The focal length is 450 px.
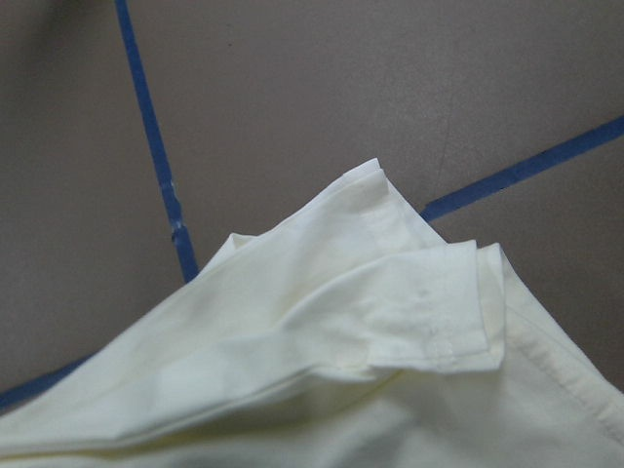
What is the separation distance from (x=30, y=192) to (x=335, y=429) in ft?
0.906

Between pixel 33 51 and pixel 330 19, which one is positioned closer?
pixel 330 19

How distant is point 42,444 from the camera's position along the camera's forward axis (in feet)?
0.736

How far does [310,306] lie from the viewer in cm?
21.3

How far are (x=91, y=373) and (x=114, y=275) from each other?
0.204 feet

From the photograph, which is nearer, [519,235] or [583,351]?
[583,351]

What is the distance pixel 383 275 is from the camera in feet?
0.699

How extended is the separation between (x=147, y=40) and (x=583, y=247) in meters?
0.340

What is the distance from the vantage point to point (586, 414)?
0.183m

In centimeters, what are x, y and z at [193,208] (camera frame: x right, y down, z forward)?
(-7.5, -1.5, 28.4)

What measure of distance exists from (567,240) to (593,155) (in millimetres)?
51

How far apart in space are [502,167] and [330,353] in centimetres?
13.5

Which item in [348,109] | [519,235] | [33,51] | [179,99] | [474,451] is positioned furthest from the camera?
[33,51]

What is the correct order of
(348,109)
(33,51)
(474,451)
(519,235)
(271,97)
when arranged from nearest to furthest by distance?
(474,451) → (519,235) → (348,109) → (271,97) → (33,51)

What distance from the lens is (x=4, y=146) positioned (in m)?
0.354

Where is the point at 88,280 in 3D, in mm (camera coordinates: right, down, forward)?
(-141, 30, 282)

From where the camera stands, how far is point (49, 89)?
1.213 feet

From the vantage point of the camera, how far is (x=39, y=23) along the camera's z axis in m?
0.410

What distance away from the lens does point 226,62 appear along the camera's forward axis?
32.8 cm

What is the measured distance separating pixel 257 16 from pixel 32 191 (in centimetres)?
21.0

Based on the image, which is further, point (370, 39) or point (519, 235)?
point (370, 39)

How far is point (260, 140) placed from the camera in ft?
0.957

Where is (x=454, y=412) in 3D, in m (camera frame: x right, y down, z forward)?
(0.060, 0.077, 0.192)
